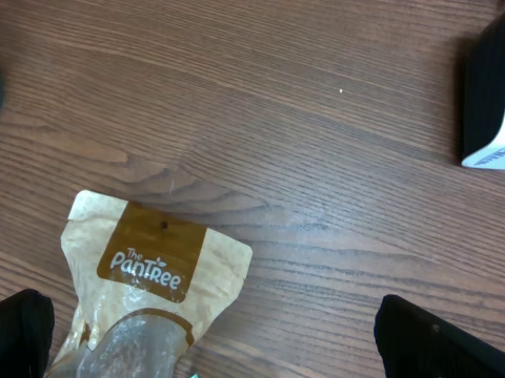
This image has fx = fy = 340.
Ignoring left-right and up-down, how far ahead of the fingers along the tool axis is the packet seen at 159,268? 5.1 in forward.
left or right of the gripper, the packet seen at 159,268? I'm going with left.
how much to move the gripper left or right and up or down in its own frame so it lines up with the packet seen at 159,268 Move the gripper 1.5 in left and 3.6 in down.
